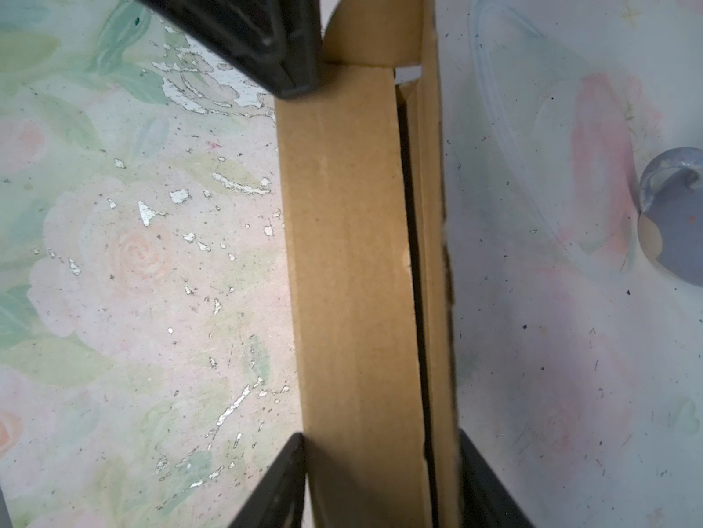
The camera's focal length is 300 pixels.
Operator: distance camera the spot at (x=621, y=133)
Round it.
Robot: The depth is 28 centimetres.
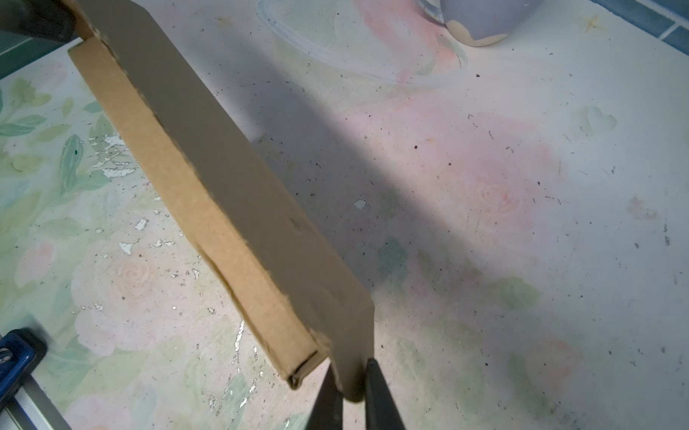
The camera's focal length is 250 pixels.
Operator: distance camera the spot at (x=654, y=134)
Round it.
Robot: The depth is 29 centimetres.
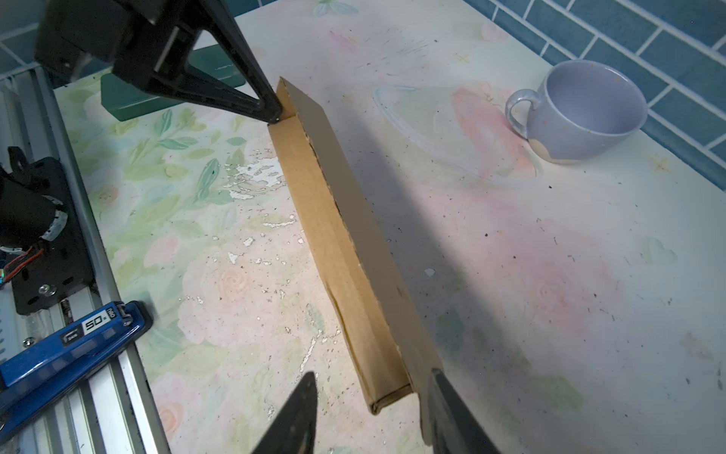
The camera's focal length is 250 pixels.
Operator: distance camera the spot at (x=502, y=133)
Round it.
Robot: The depth is 39 centimetres.
